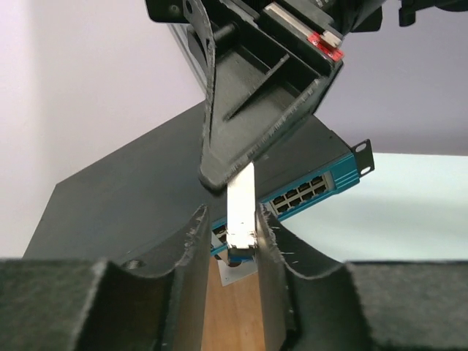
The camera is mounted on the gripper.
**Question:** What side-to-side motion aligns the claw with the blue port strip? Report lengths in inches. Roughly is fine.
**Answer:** I'd say 3 in to the right.

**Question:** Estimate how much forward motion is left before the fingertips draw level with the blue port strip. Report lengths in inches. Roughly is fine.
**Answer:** 4 in in the pointing direction.

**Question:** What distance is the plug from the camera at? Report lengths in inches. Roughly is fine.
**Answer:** Close to 6 in.

